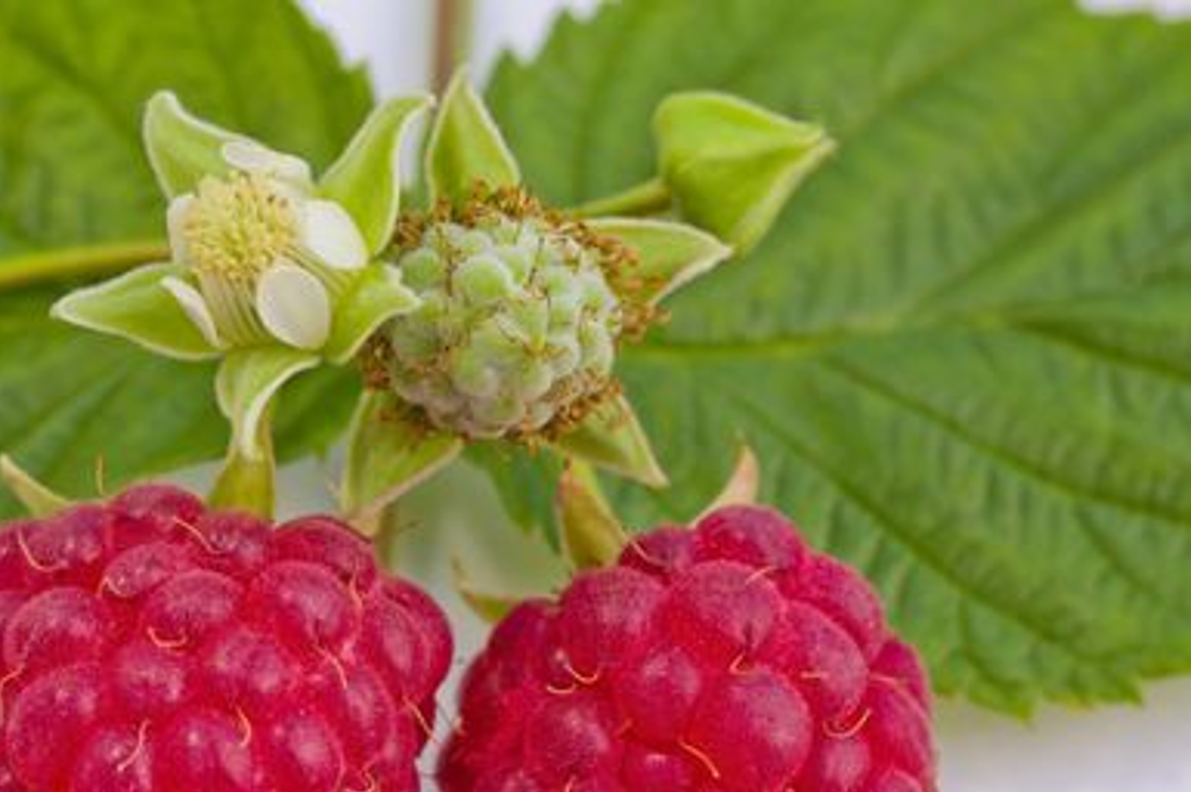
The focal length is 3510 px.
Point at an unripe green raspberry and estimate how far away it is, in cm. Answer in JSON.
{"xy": [505, 320], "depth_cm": 13.5}
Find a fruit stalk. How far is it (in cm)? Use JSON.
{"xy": [629, 202], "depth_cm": 14.8}
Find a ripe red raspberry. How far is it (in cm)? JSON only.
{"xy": [180, 753], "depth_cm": 12.8}
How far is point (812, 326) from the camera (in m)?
0.16
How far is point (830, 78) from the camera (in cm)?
16.7
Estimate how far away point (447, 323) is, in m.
0.14
